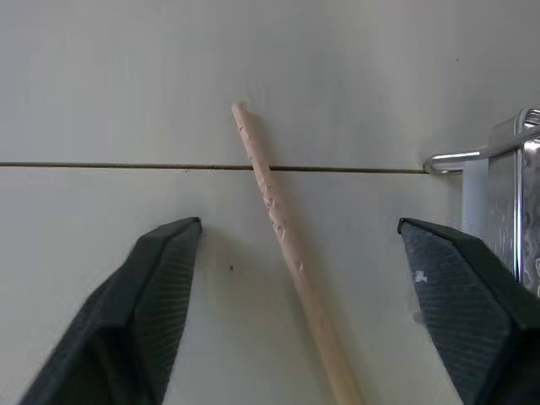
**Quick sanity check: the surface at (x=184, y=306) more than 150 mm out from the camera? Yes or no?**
no

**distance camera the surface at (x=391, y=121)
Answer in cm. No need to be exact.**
13 cm

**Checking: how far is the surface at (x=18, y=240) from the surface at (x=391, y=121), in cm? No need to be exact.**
13 cm

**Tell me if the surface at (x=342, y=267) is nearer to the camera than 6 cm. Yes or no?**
no

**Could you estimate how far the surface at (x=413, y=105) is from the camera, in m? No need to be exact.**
0.13 m

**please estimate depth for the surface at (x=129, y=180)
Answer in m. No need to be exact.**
0.11 m

